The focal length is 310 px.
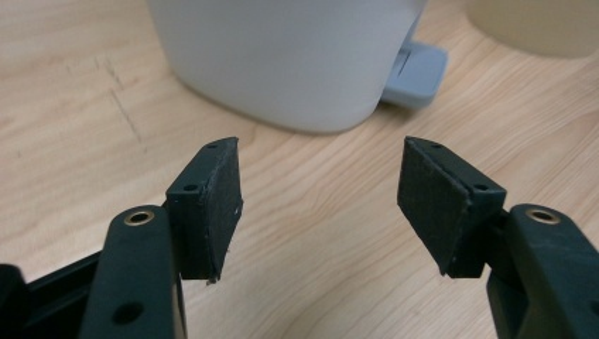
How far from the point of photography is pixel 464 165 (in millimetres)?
86

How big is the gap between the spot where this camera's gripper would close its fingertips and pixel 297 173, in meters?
0.09

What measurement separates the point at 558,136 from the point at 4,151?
383 mm

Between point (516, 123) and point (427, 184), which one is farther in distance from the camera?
point (516, 123)

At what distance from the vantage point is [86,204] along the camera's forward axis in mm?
170

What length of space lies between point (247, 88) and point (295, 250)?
10.6 centimetres

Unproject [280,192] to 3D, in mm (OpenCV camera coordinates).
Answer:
(-11, 14, 184)

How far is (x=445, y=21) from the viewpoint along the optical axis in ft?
1.12

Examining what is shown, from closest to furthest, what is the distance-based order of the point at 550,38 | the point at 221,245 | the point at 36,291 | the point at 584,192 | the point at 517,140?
the point at 36,291 < the point at 221,245 < the point at 584,192 < the point at 517,140 < the point at 550,38

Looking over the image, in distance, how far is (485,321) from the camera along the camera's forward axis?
14.6 cm

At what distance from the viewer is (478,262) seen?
0.263ft

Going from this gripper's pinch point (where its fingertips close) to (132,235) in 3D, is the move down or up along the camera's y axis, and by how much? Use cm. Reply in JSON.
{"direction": "down", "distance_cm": 1.9}

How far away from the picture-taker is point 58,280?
0.06 metres

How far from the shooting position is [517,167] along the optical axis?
0.687ft

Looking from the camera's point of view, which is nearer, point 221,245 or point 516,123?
point 221,245

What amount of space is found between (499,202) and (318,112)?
13.4 cm

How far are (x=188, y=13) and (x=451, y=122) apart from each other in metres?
0.20

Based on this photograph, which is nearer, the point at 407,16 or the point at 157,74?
the point at 407,16

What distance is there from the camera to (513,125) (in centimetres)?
23.8

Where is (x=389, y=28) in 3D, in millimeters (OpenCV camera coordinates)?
(47, -74, 160)

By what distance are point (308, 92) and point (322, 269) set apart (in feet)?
0.33

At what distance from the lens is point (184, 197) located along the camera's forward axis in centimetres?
7.4

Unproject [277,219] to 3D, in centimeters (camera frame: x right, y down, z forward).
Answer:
(-1.2, 2.8, 17.2)

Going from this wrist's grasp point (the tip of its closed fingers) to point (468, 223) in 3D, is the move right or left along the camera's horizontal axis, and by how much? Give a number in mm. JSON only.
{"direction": "right", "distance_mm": 37}

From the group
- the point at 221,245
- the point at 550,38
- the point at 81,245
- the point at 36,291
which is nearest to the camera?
the point at 36,291

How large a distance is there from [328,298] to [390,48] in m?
0.14

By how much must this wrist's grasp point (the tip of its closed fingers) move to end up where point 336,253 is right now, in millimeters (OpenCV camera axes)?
(15, 49, 55)
